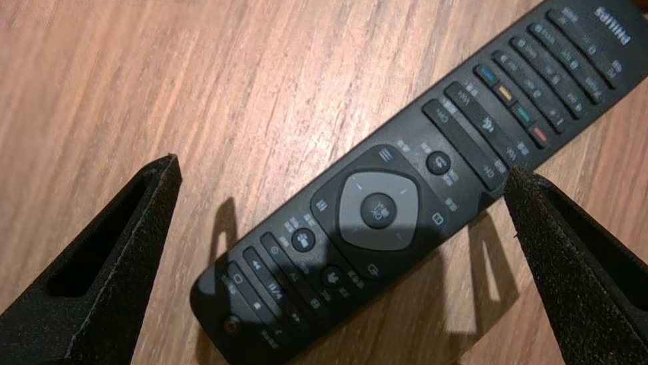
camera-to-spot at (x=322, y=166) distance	19.0 centimetres
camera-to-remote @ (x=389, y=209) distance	16.4 centimetres
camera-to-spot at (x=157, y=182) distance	10.8 centimetres
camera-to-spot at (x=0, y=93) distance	19.3 centimetres
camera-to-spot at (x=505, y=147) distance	16.3 centimetres
